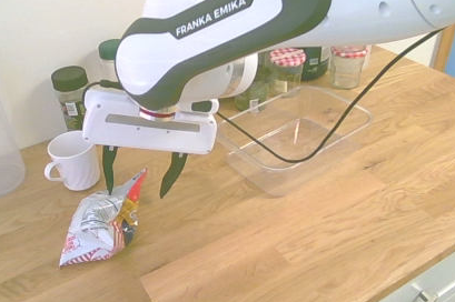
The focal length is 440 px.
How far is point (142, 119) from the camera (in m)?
0.64
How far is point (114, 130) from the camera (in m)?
0.64
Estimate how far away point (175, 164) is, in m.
0.70
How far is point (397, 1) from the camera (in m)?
0.34
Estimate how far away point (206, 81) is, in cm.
48.8
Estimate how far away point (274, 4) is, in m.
0.36
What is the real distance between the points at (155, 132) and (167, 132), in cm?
1.8
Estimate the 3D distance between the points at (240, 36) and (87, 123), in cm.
31.9
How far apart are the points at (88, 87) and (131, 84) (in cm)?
17.0
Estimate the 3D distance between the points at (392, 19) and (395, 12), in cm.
0.6
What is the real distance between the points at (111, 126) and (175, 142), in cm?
9.9
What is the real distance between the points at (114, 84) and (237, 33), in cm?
27.9
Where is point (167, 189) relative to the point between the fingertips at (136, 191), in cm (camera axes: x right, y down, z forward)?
5.2, -0.4, -0.5
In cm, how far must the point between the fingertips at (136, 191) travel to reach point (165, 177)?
5.5
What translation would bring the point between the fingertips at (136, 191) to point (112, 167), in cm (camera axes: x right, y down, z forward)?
-2.9, -4.2, -4.8
